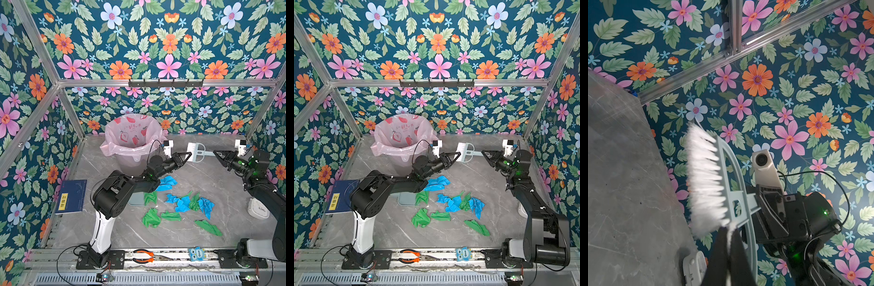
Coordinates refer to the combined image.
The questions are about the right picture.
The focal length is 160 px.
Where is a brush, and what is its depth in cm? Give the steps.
Pixel: (705, 183)
Edges: (688, 180), (722, 177)
Size in pixels = sqrt((722 - 688)^2 + (180 - 177)^2) = 34 px
Physical size: about 2.2 cm
Distance from the camera = focal length * physical size / size in pixels = 160 * 2.2 / 34 = 10.4 cm
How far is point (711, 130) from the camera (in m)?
0.617
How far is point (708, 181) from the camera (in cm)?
9.9
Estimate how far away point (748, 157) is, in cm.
60.9
